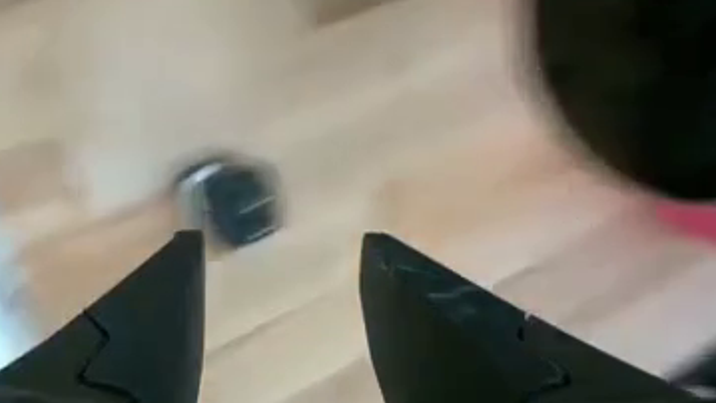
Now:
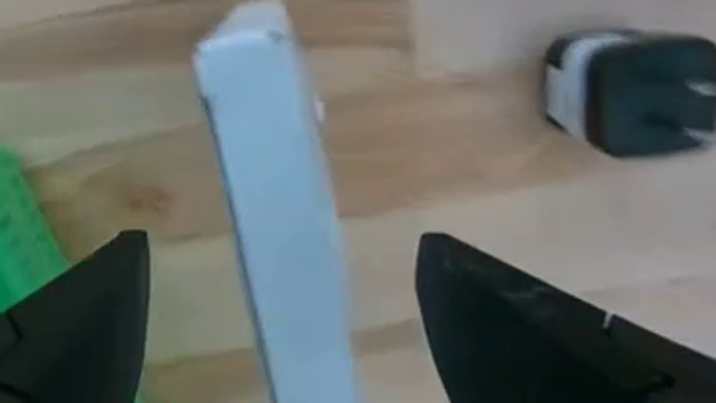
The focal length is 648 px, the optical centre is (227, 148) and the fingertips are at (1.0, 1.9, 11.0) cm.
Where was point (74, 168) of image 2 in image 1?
out of view
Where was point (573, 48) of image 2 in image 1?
[191, 180]
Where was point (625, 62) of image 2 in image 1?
[220, 186]
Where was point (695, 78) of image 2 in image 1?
[254, 195]
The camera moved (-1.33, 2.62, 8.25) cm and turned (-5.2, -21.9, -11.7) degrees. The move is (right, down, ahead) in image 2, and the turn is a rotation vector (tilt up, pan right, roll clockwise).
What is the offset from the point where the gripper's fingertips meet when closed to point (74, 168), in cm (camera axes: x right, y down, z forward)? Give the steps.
In image 1: out of view, so can't triangulate
Estimated depth ~ 22.8 cm
Right of the camera = (x - centre x) * depth / focal length = (74 - 227) * 22.8 / 648 = -5.4 cm
Down from the camera = (y - centre y) * depth / focal length = (168 - 148) * 22.8 / 648 = 0.7 cm
From the fingertips = (right, down, depth) - fingertips = (-5.4, 0.7, 22.8) - (1.0, 1.9, 11.0) = (-6.4, -1.2, 11.8) cm
Between the fingers? no
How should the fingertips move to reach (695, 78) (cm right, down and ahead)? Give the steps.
In image 1: (254, 195)
Lens distortion: small
With the camera's turn undone = (254, 195) rotated by (5.2, 21.9, 11.7) degrees = (512, 169)
Disparity in x = 512 - 695 = -183 px
Pixels from centre = 512 - 227 = 285 px
Depth = (focal length * move right - pixels from centre * move ahead) / disparity = (648 * (-1.33) - 285 * 8.25) / (-183) = (-861.84 - 2351.25) / (-183) = -3213.09 / (-183) = 17.6 cm
Right of the camera ~ 12.9 cm
Down from the camera ~ -1.9 cm
From the fingertips = (right, down, depth) - fingertips = (12.9, -1.9, 17.6) - (1.0, 1.9, 11.0) = (11.9, -3.8, 6.6) cm
Between the fingers? no
